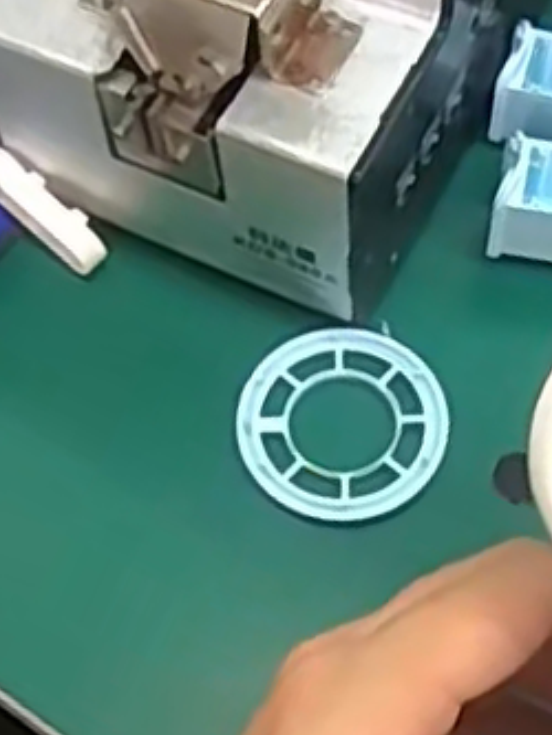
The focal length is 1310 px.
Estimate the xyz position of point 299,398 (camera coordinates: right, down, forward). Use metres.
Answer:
(0.007, 0.009, 0.378)

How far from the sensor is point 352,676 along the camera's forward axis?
261 millimetres

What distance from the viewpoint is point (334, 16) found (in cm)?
33.9

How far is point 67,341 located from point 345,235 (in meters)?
0.110

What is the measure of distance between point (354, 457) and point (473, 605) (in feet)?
0.350

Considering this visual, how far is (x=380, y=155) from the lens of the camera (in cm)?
33.6

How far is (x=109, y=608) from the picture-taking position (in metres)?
0.422

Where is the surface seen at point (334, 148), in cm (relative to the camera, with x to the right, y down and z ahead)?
(1.5, -5.4, 32.4)

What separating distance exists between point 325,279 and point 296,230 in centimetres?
1.8

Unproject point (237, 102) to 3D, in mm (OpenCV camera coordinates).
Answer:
(-10, -68, 332)

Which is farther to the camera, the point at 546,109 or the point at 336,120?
the point at 546,109

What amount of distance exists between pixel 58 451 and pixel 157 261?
6.7 centimetres

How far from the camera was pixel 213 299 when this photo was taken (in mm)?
427

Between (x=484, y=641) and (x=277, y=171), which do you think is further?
(x=277, y=171)

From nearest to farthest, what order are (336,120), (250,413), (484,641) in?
(484,641) < (336,120) < (250,413)

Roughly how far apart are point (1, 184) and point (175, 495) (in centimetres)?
11.4

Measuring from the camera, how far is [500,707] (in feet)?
1.062

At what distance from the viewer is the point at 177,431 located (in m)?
0.428

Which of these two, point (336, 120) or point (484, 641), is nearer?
point (484, 641)

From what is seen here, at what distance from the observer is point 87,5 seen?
0.350m

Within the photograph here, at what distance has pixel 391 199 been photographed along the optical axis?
0.360 metres

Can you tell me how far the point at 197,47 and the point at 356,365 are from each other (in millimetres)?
104

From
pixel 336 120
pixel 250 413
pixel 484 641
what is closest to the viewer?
pixel 484 641
